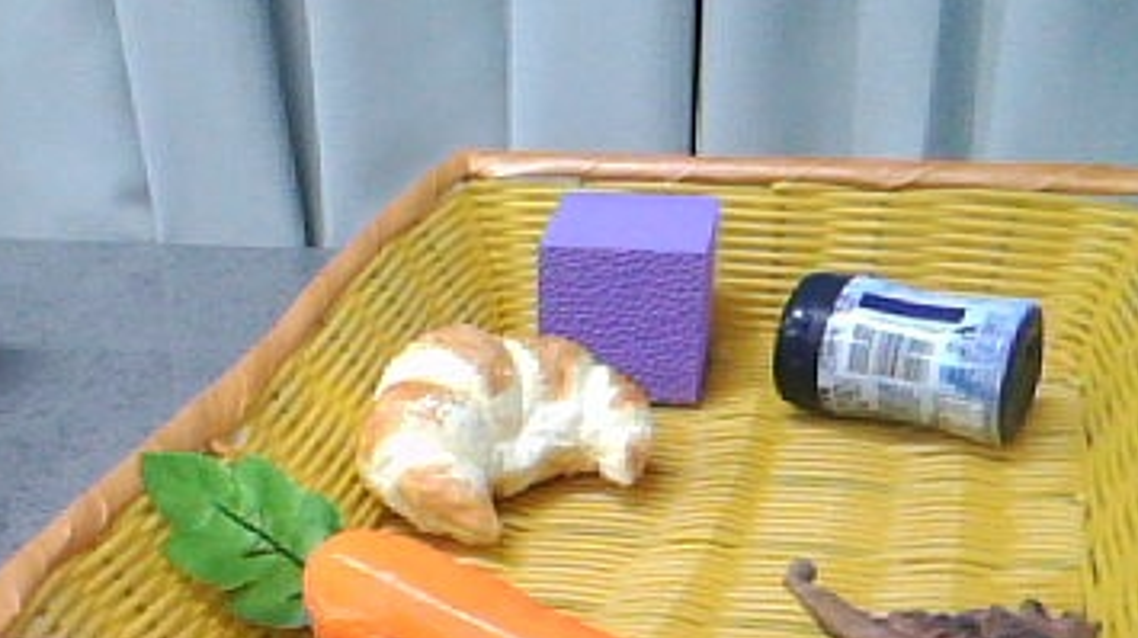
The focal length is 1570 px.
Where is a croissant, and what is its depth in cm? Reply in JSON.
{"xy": [479, 411], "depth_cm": 51.0}
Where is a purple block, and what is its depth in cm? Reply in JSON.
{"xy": [626, 258], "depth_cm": 55.4}
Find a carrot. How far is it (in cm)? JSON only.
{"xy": [427, 626], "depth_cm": 40.7}
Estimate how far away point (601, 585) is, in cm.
48.8
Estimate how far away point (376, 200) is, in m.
0.799
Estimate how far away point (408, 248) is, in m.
0.601
